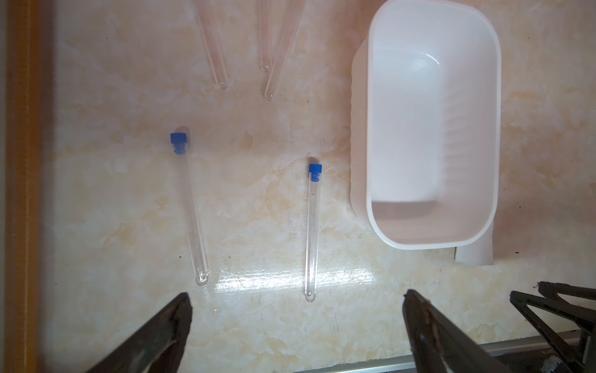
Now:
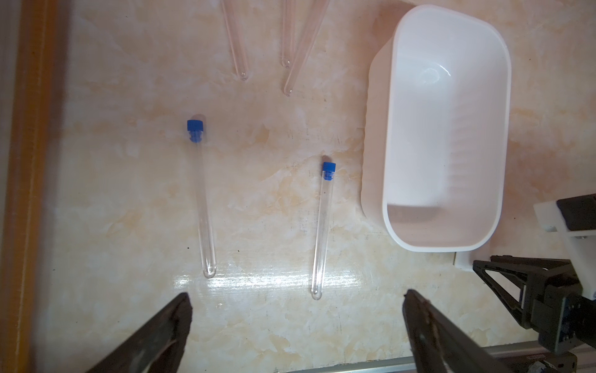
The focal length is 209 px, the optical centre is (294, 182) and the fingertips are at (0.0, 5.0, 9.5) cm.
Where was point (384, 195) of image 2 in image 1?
[369, 195]
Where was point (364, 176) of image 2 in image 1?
[352, 175]
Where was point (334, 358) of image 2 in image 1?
[332, 359]
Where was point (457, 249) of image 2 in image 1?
[453, 244]
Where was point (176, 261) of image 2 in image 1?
[169, 270]
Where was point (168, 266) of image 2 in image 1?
[162, 275]
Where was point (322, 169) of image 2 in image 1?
[308, 171]
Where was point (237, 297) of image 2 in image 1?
[231, 302]
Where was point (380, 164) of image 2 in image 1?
[363, 164]
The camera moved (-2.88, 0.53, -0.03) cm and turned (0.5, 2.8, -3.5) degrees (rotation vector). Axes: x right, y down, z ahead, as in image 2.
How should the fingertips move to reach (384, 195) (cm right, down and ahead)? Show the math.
Match in image 1: (369, 195)
Lens distortion: small
With the camera's turn undone = (369, 195) rotated by (-0.5, -2.8, 3.5) degrees = (357, 201)
Parallax in x = 357 − 384 = -27 px
Pixels from centre = 357 − 294 = 63 px
Depth = (focal length × move right − pixels from centre × move ahead) ÷ parallax = (209 × (-2.88) − 63 × (-0.03)) ÷ (-27) = (-601.92 − (-1.89)) ÷ (-27) = -600.03 ÷ (-27) = 22.2 cm
Right of the camera ≈ 9.7 cm
Down from the camera ≈ 1.3 cm
Offset = (right, down, depth) − fingertips = (9.7, 1.3, 22.2) − (0.0, 5.0, 9.5) = (9.7, -3.7, 12.7) cm
Is that point where the fingertips would close? no
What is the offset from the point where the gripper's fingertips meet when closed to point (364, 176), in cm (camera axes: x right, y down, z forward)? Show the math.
Match in image 1: (352, 175)
Lens distortion: small
With the camera's turn undone = (352, 175) rotated by (-0.5, -2.8, 3.5) degrees = (341, 180)
Parallax in x = 341 − 364 = -23 px
Pixels from centre = 341 − 294 = 47 px
Depth = (focal length × move right − pixels from centre × move ahead) ÷ parallax = (209 × (-2.88) − 47 × (-0.03)) ÷ (-23) = (-601.92 − (-1.41)) ÷ (-23) = -600.51 ÷ (-23) = 26.1 cm
Right of the camera = (x − centre x) × depth ÷ focal length = (364 − 294) × 26.1 ÷ 209 = 8.7 cm
Down from the camera = (y − centre y) × depth ÷ focal length = (176 − 182) × 26.1 ÷ 209 = -0.7 cm
Offset = (right, down, depth) − fingertips = (8.7, -0.7, 26.1) − (0.0, 5.0, 9.5) = (8.7, -5.7, 16.6) cm
Is that point where the fingertips would close? no
